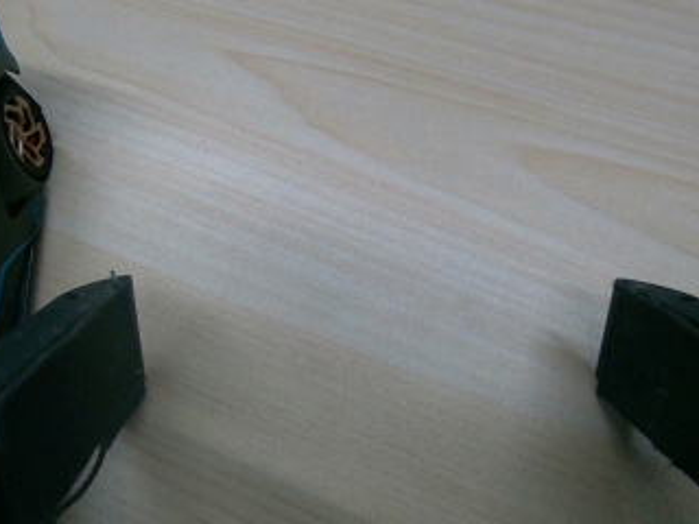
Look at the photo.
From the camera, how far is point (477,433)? About 9.5 cm
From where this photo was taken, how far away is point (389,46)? About 14.2 cm
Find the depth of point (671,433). About 7.3 cm
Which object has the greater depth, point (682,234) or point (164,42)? Point (164,42)
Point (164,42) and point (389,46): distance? About 6.8 cm
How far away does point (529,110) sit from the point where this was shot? About 13.3 cm
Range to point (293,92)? About 13.3 cm
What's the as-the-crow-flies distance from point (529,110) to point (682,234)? About 4.9 cm
